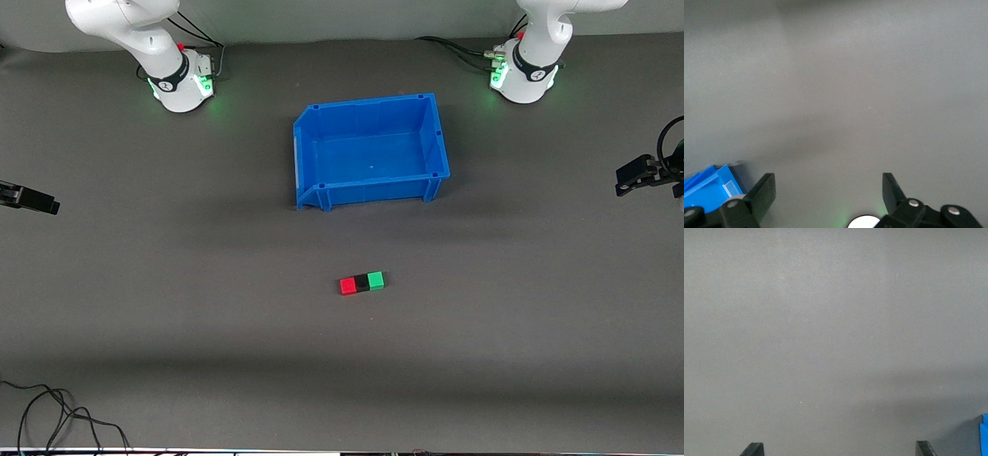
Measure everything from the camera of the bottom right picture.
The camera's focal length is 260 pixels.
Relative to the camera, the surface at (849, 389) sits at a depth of 22.1 inches.
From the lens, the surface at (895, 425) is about 22.0 inches away.
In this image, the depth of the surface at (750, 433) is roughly 23.2 inches.
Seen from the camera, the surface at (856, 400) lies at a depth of 22.1 inches.
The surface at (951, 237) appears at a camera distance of 20.1 inches.
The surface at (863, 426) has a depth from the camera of 22.3 inches.
